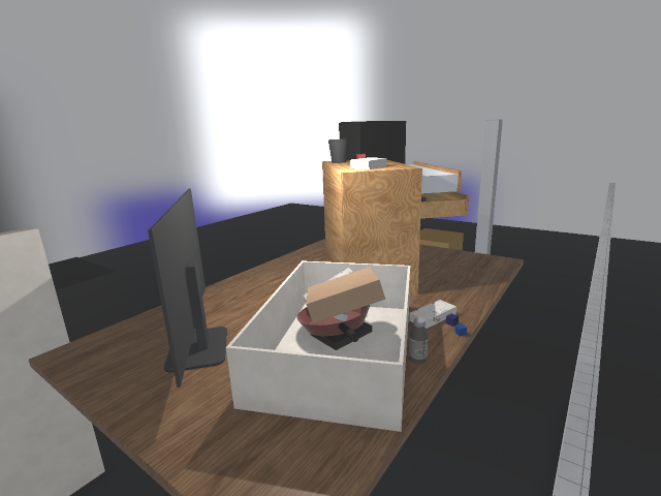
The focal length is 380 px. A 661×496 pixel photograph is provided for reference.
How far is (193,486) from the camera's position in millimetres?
723

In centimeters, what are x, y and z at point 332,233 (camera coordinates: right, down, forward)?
(0.7, -6.6, 165.9)

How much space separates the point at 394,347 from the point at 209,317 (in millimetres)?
679

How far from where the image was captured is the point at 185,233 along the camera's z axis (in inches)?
44.78

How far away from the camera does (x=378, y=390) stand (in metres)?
0.814

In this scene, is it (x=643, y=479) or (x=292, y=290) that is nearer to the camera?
(x=292, y=290)

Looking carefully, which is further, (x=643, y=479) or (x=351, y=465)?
(x=643, y=479)

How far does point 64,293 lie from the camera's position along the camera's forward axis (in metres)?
1.856

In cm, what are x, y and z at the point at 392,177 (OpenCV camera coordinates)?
(22.2, -25.2, 134.8)

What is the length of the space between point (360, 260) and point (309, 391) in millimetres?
651

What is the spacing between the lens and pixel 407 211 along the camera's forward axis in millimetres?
1394

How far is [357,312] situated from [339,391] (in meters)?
0.462

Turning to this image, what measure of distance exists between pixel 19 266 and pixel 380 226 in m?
1.241

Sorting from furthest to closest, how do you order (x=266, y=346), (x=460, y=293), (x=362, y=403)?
(x=460, y=293), (x=266, y=346), (x=362, y=403)

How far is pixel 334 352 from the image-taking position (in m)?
1.131

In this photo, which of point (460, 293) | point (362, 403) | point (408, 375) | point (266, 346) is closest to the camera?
point (362, 403)

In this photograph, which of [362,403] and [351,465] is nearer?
[351,465]

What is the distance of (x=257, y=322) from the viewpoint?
3.355ft

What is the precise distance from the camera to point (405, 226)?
1410 mm

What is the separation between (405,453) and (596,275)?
132.2cm

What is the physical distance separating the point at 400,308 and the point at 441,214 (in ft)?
1.288

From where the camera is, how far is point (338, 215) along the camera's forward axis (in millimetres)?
1455

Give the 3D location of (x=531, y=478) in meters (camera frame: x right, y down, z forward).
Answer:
(0.802, 0.922, 1.513)
